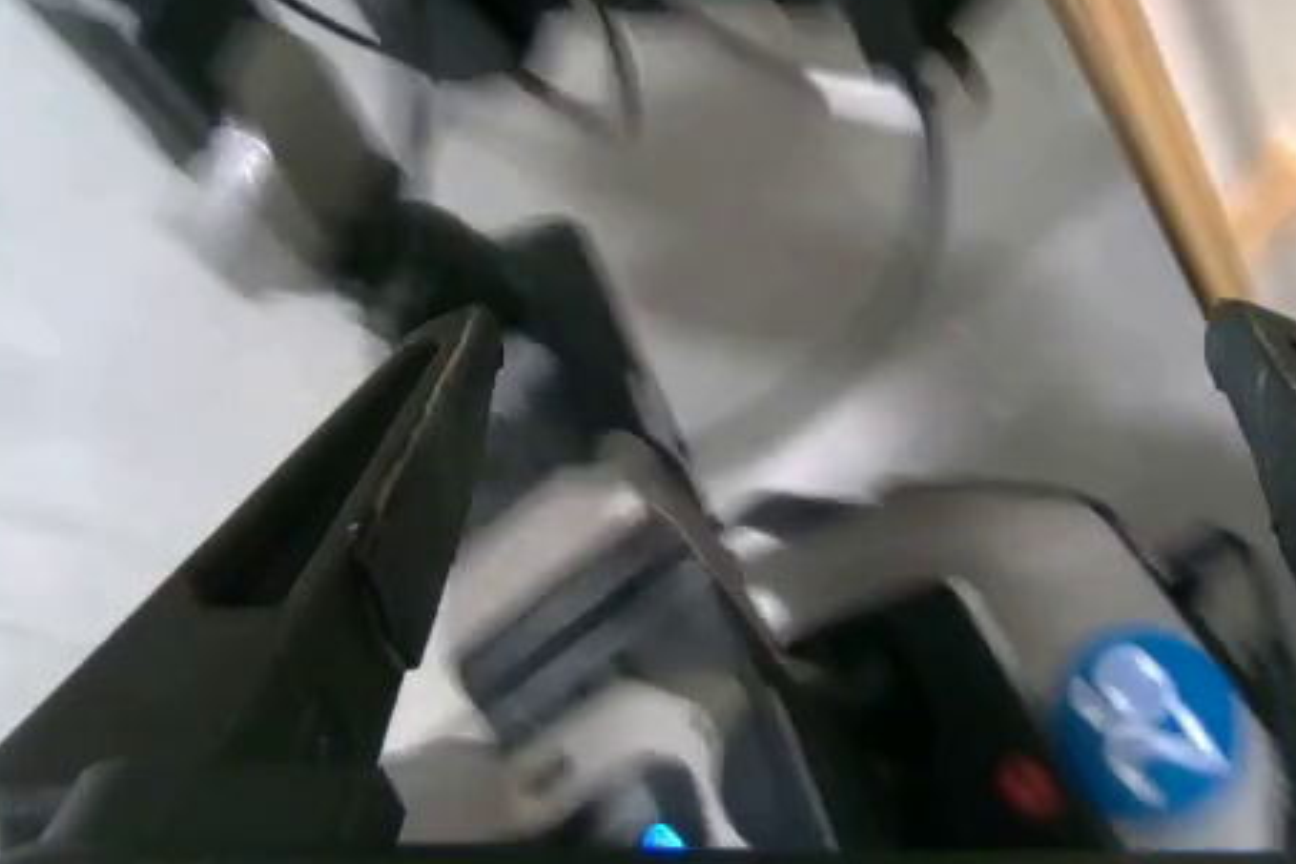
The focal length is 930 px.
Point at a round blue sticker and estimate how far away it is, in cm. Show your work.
Location: (1145, 716)
Edges: (1054, 723), (1237, 723)
Apparent span = 1237 − 1054 = 183 px
Actual span ≈ 9.0 cm
Distance = focal length × actual span ÷ apparent span = 930 × 9.0 ÷ 183 = 45.7 cm
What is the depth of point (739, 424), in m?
0.944
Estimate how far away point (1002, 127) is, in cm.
81.2
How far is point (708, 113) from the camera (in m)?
0.717
